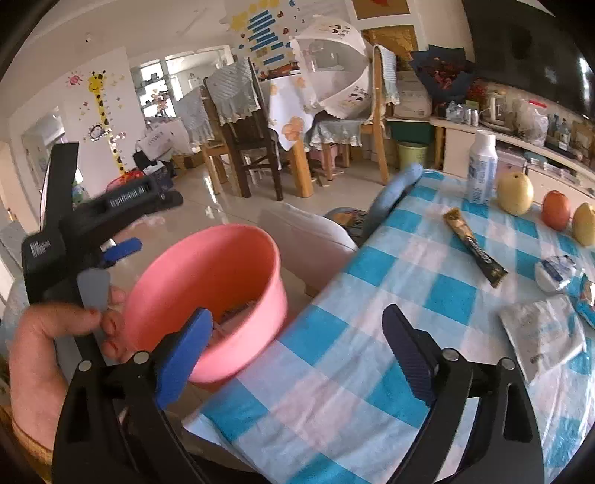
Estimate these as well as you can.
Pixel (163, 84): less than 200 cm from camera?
No.

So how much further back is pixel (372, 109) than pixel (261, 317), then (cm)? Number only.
91.3

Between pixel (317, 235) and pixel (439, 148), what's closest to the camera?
pixel (317, 235)

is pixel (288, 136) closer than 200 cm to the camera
Yes.

